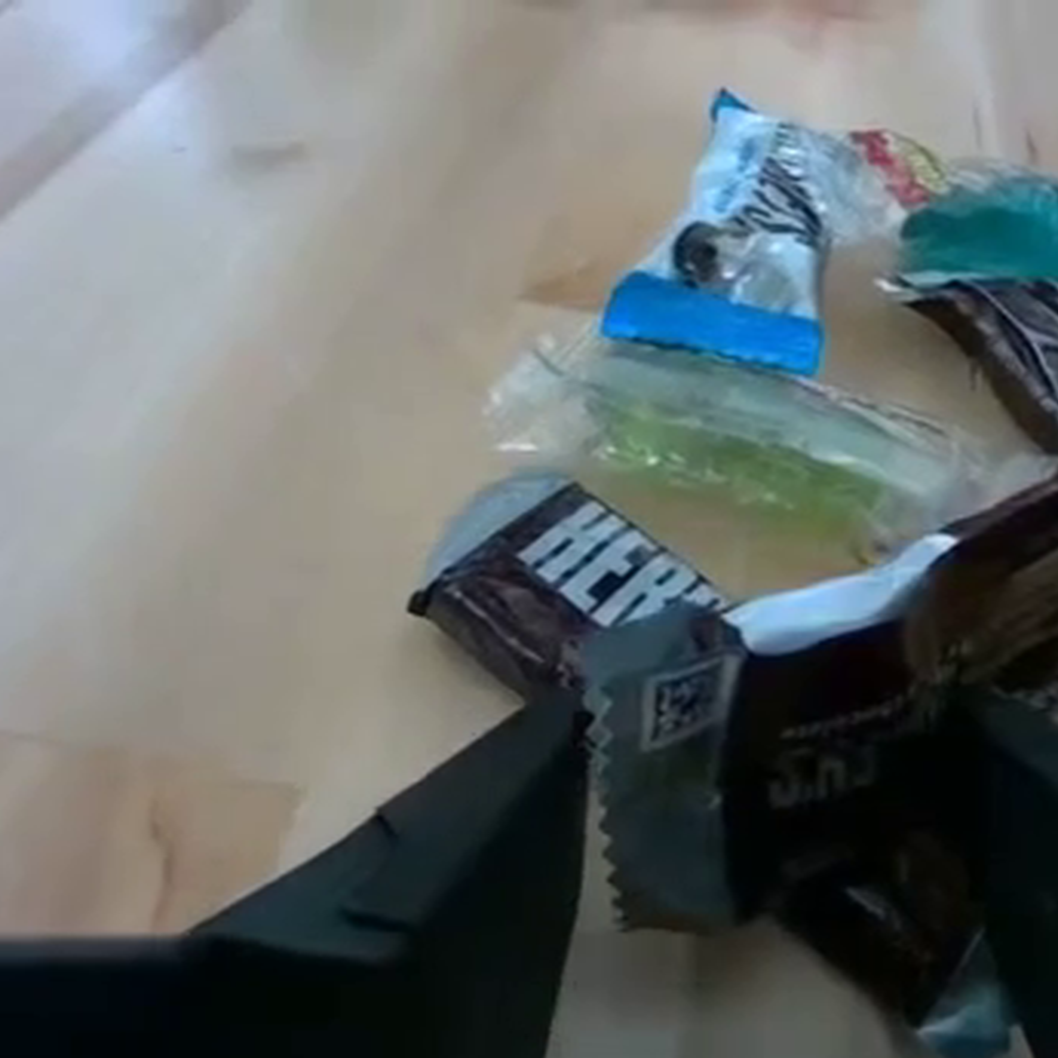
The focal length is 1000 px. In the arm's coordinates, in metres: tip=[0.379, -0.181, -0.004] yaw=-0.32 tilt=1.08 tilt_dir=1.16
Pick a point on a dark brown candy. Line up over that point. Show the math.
Dark brown candy: pixel (921, 663)
Where the gripper would land: (772, 735)
Offset right in the picture ≈ 0.009 m
Offset up in the picture ≈ -0.005 m, after correcting for the viewing angle (in raw pixels, the point is above the landing spot)
Picture right, in the arm's axes = (cos(yaw), sin(yaw)) = (cos(-0.32), sin(-0.32)) = (0.949, -0.315)
Picture up, in the arm's axes = (-sin(yaw), cos(yaw)) = (0.315, 0.949)
Move = offset right * picture right + offset up * picture up = 0.009 * (0.949, -0.315) + (-0.005) * (0.315, 0.949) = (0.007, -0.008) m
Goal = tip + move = (0.379, -0.181) + (0.007, -0.008) = (0.386, -0.189) m
Length of the move = sqrt(0.007^2 + (-0.008)^2) = 0.011 m
Lined up before moving (within 0.02 m)? 0.011 < 0.02, so yes
